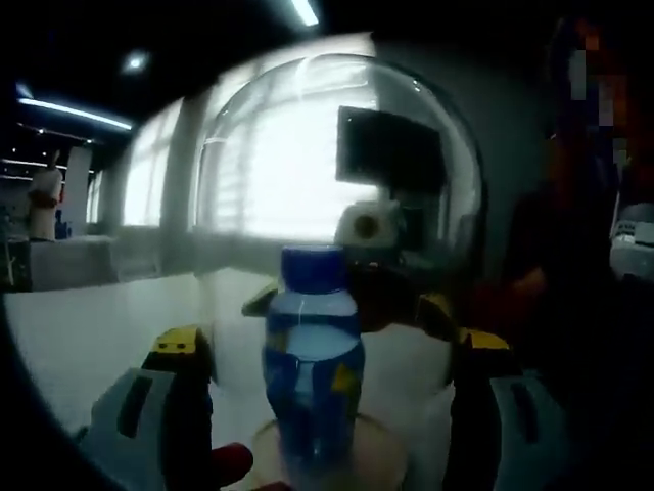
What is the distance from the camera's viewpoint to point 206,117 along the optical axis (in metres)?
1.758

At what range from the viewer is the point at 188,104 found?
73.57 inches

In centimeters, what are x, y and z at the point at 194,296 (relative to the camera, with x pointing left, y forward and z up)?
(47.4, 61.3, -19.7)

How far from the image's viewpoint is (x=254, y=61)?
5.262 feet

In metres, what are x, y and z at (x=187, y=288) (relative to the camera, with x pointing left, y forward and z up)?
(0.556, 0.674, -0.192)

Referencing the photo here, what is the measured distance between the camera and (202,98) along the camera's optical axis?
180.3 centimetres

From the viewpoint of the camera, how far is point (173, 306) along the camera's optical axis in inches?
19.22

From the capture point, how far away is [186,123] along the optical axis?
6.090 ft

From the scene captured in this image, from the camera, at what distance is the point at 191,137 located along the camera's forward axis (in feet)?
5.913

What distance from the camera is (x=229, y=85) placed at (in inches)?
66.58

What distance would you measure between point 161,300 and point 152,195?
235.8 cm

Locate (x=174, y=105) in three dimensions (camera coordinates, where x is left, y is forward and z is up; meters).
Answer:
(2.208, 1.954, 1.844)

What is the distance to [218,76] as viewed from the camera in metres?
1.749
